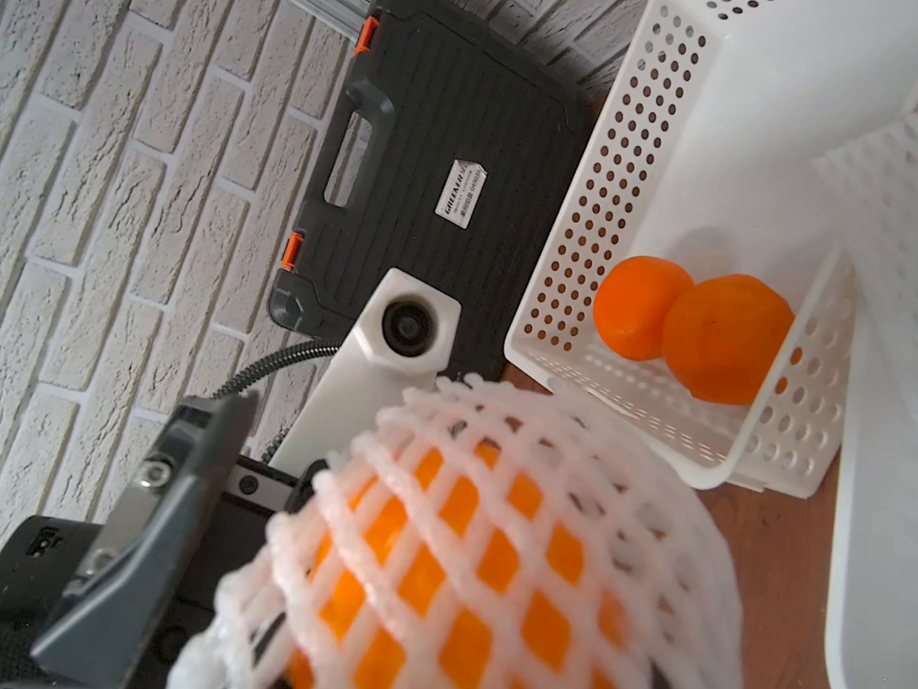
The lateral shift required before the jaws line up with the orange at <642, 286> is 14.0 cm right.
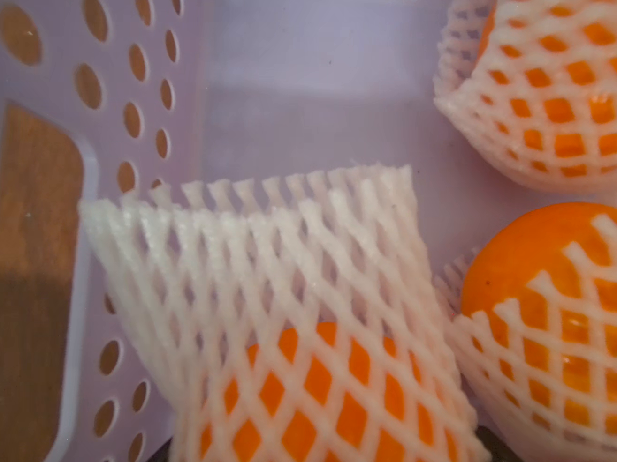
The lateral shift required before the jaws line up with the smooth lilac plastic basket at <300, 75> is 1.4 cm left.
